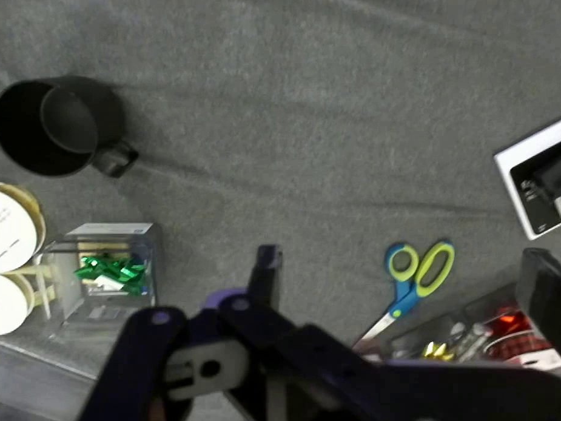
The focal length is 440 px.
Question: Could you work out the distance between the spot at (119, 245) and the spot at (412, 397)? (Unit: millimeters)
Answer: 435 millimetres

Question: Quick one: the spot at (125, 345) or the spot at (119, 155), which is farther out from the camera?
Answer: the spot at (119, 155)

Question: What's the z-distance of the spot at (309, 371) from the camera? (Unit: millimeters)
Answer: 84 millimetres

